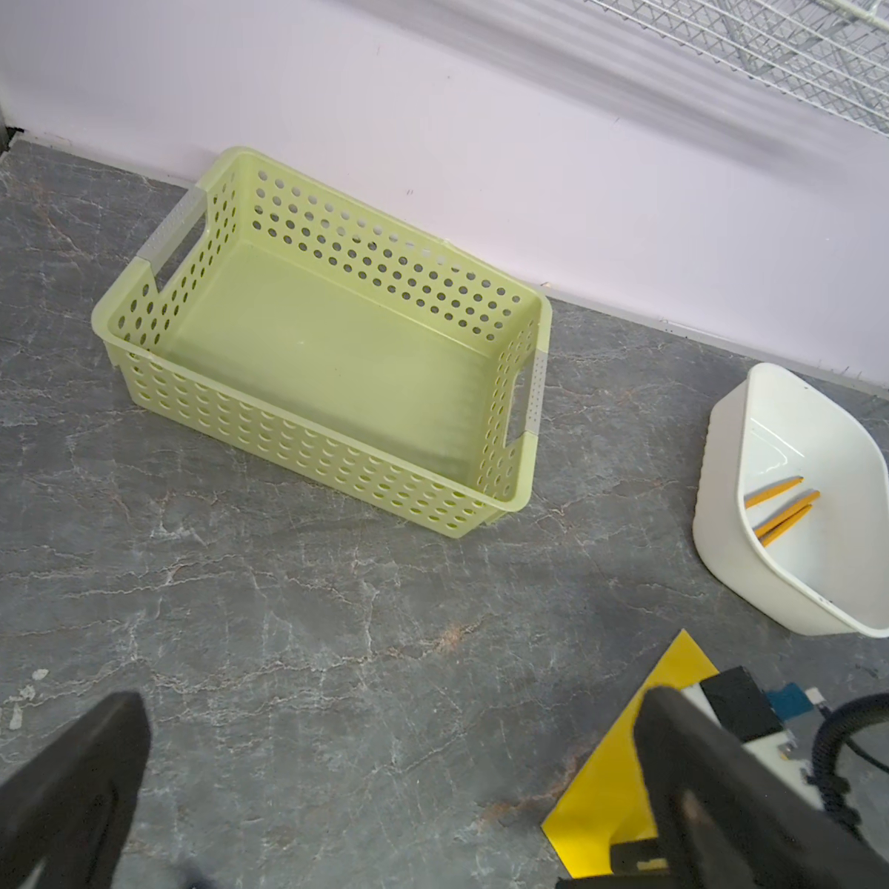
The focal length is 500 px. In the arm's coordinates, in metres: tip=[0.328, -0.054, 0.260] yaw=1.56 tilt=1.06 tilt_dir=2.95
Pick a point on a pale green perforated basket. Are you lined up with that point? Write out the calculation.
Pale green perforated basket: pixel (325, 341)
Where the gripper would land if it went straight down: (250, 762)
Error right in the image ≈ 0.026 m
Error up in the image ≈ 0.299 m
Image right, in the arm's axes = (cos(yaw), sin(yaw)) = (cos(1.56), sin(1.56)) = (0.011, 1.000)
Image up, in the arm's axes = (-sin(yaw), cos(yaw)) = (-1.000, 0.011)
Move = error right × image right + error up × image up = 0.026 × (0.011, 1.000) + 0.299 × (-1.000, 0.011) = (-0.299, 0.029) m
New position = tip + move = (0.328, -0.054) + (-0.299, 0.029) = (0.029, -0.025) m
Length of the move = √((-0.299)² + 0.029²) = 0.300 m
Lined up (within 0.02 m)? 0.300 ≥ 0.02, so no
